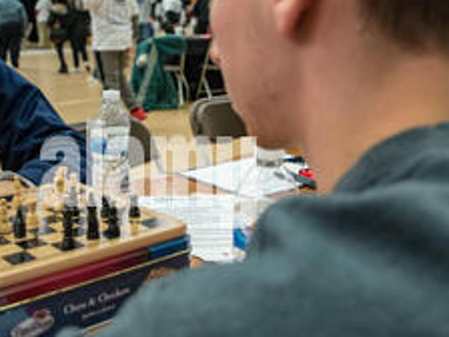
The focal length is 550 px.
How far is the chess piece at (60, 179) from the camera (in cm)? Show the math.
Edges: (61, 166), (58, 196)
Physical span ~ 6.4 cm
Apparent span = sqrt((61 - 58)**2 + (196 - 166)**2) = 30 px
Depth = focal length * physical span / apparent span = 550 * 6.4 / 30 = 117.3 cm
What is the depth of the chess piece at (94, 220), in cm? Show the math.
Edges: (93, 205), (93, 240)
Physical span ~ 6.3 cm
Apparent span = 240 - 205 = 35 px
Depth = focal length * physical span / apparent span = 550 * 6.3 / 35 = 99.0 cm
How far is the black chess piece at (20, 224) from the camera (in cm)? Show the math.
Edges: (18, 207), (20, 239)
Physical span ~ 5.8 cm
Apparent span = sqrt((20 - 18)**2 + (239 - 207)**2) = 32 px
Depth = focal length * physical span / apparent span = 550 * 5.8 / 32 = 99.7 cm
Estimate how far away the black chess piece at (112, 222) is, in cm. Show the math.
Edges: (113, 206), (112, 239)
Physical span ~ 6.0 cm
Apparent span = sqrt((113 - 112)**2 + (239 - 206)**2) = 33 px
Depth = focal length * physical span / apparent span = 550 * 6.0 / 33 = 100.0 cm
